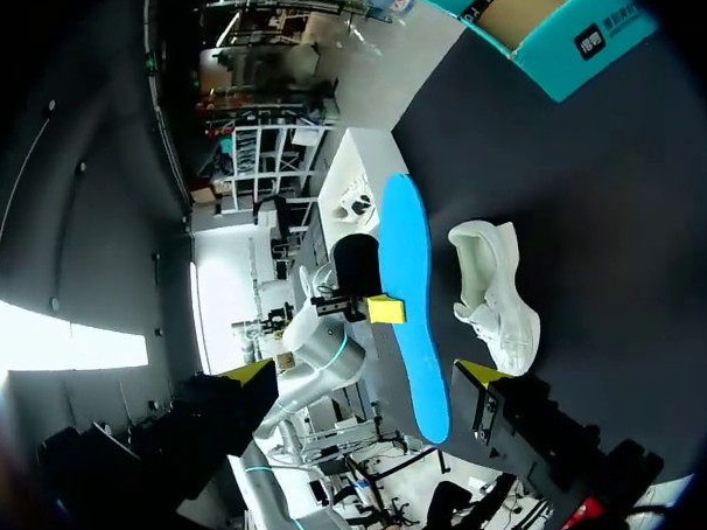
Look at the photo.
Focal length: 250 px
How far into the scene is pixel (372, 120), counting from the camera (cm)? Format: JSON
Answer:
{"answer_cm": 219.9}
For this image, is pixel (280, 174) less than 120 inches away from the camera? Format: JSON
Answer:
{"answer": false}
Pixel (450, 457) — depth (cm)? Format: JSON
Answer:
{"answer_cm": 157.9}
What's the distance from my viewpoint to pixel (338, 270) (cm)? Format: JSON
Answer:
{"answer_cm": 31.4}
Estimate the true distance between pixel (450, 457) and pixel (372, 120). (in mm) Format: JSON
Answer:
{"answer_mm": 3342}
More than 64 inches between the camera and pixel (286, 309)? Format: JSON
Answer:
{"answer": true}
